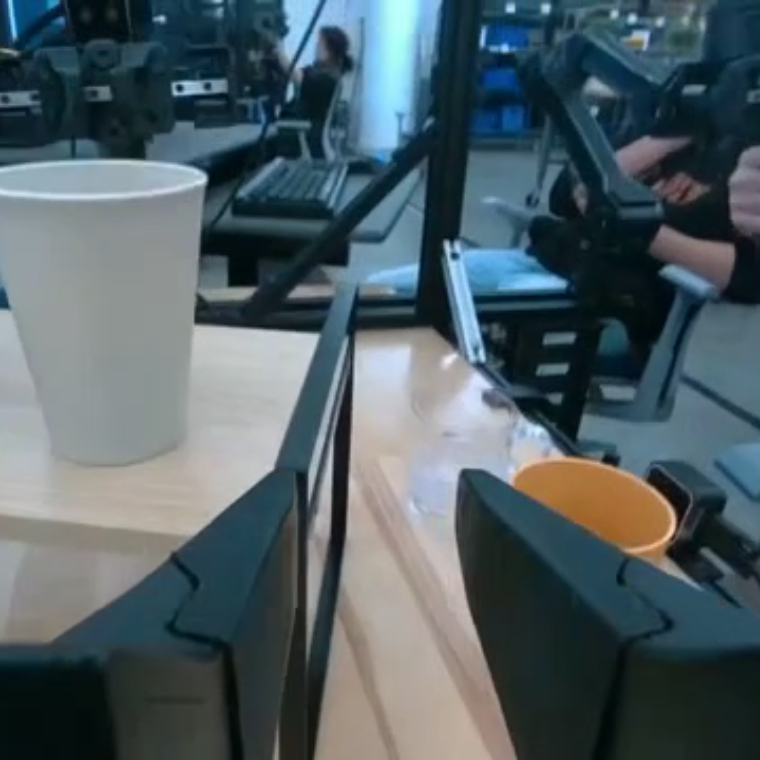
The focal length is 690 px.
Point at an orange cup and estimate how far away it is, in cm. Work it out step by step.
Pixel: (596, 495)
Opposite edges: (539, 462), (671, 537)
Size in the image = √((671 - 539)² + (537 - 462)²) = 152 px
Real size ≈ 7.4 cm
Distance = focal length × real size / size in the image = 690 × 7.4 / 152 = 33.6 cm
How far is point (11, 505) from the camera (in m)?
0.244
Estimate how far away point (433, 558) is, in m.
0.453
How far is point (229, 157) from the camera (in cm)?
125.0
